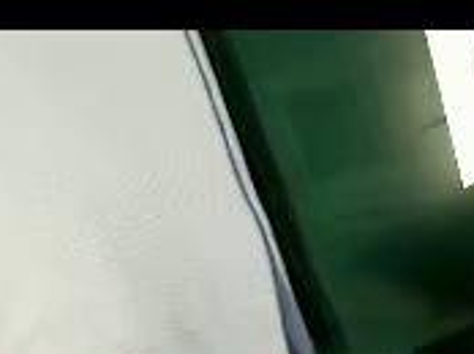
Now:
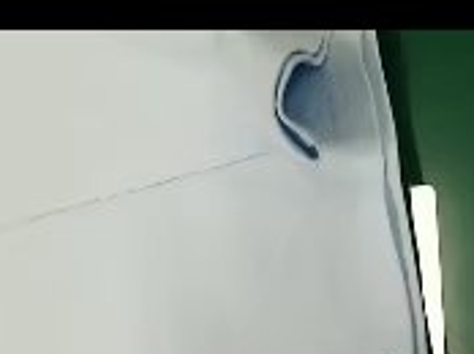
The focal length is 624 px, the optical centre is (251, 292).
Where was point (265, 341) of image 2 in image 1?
[113, 205]
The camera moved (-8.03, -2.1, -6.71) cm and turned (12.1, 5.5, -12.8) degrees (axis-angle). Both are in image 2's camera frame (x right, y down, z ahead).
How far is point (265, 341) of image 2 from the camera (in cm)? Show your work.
Match in image 1: (113, 205)
Lens distortion: small
Corrected for the turn = (113, 205) rotated by (-12.1, -5.5, 12.8) degrees = (60, 300)
Parallax in x = 60 - 265 = -205 px
Pixels from centre = 60 - 251 = -191 px
Depth = (focal length * move right - pixels from centre * move ahead) / parallax = (624 * (-8.03) - (-191) * (-6.71)) / (-205) = (-5010.72 - 1281.61) / (-205) = -6292.33 / (-205) = 30.7 cm
